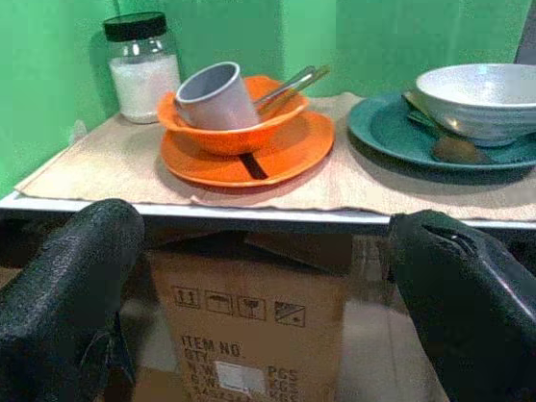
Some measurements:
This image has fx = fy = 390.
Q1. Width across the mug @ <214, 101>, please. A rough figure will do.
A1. 8 centimeters.

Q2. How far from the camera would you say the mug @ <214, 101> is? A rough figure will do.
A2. 42 centimeters.

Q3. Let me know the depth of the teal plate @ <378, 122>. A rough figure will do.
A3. 50 centimeters.

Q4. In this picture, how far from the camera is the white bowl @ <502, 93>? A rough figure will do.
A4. 46 centimeters.

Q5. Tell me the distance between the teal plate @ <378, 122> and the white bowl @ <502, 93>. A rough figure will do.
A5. 14 centimeters.

